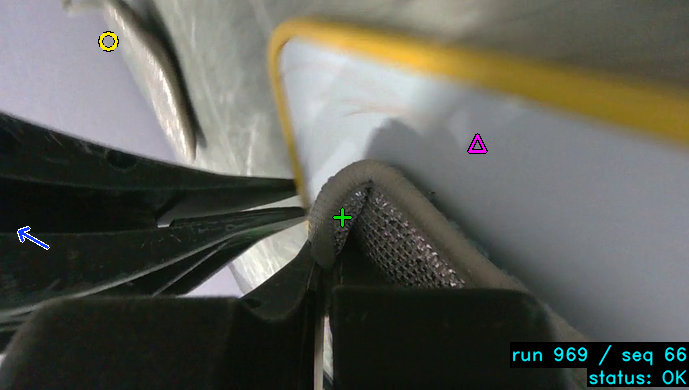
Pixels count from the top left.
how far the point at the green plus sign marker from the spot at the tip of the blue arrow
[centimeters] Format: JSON {"estimate_cm": 10}
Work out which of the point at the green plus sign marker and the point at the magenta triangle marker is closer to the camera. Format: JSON {"estimate": "point at the magenta triangle marker"}
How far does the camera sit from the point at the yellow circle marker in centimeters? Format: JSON {"estimate_cm": 52}
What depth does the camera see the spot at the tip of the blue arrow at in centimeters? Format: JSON {"estimate_cm": 11}
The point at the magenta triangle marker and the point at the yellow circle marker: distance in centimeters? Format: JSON {"estimate_cm": 63}
